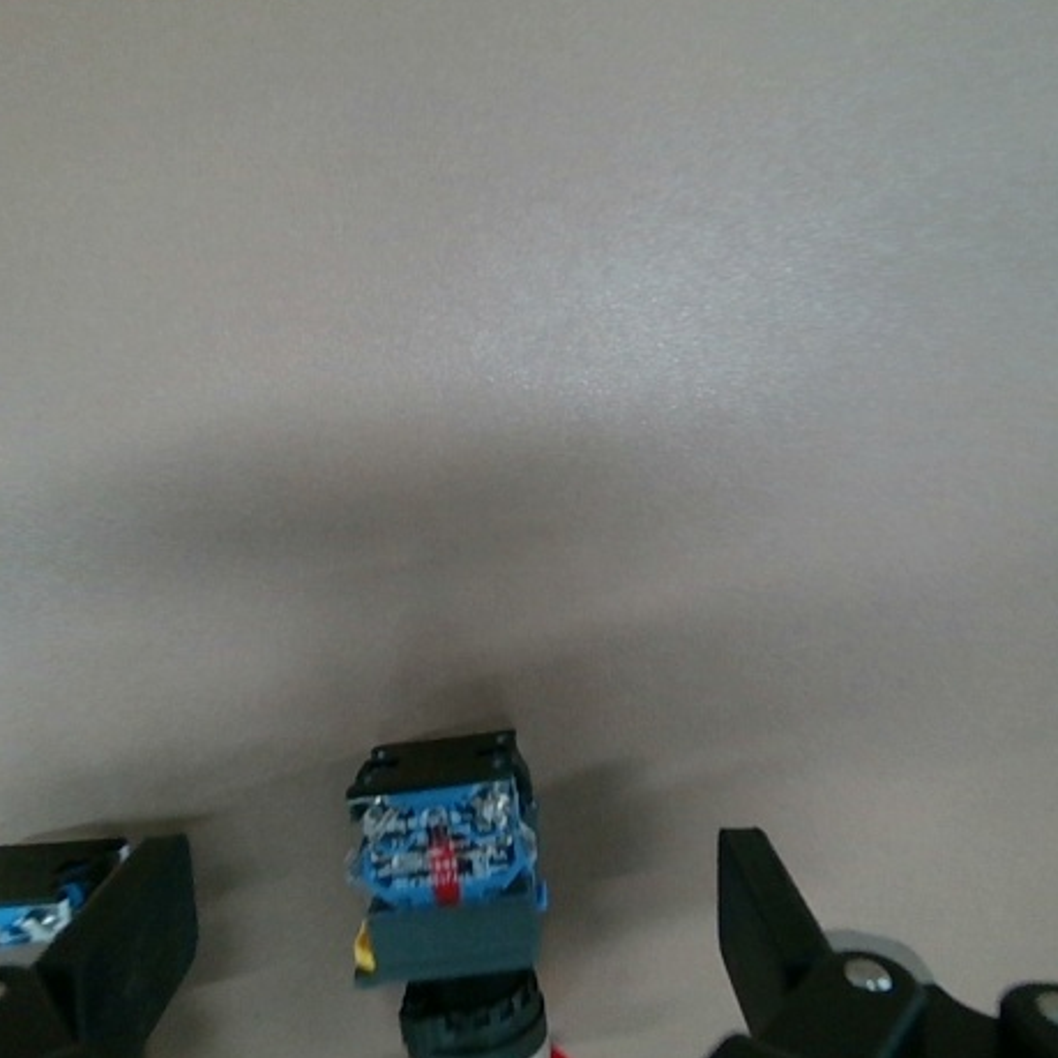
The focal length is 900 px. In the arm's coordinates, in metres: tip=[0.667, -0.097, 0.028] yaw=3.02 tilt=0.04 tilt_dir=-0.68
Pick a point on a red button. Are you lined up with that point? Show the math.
Red button: at (446, 890)
Where the gripper would land: (460, 822)
Error right in the image ≈ -0.003 m
Error up in the image ≈ -0.015 m
Image right, in the arm's axes = (cos(yaw), sin(yaw)) = (cos(3.02), sin(3.02)) = (-0.993, 0.121)
Image up, in the arm's axes = (-sin(yaw), cos(yaw)) = (-0.121, -0.993)
Move = error right · image right + error up · image up = -0.003 · (-0.993, 0.121) + (-0.015) · (-0.121, -0.993) = (0.005, 0.015) m
New position = tip + move = (0.667, -0.097) + (0.005, 0.015) = (0.672, -0.082) m
Length of the move = √(0.005² + 0.015²) = 0.016 m
Lined up (within 0.02 m)? 0.016 < 0.02, so yes
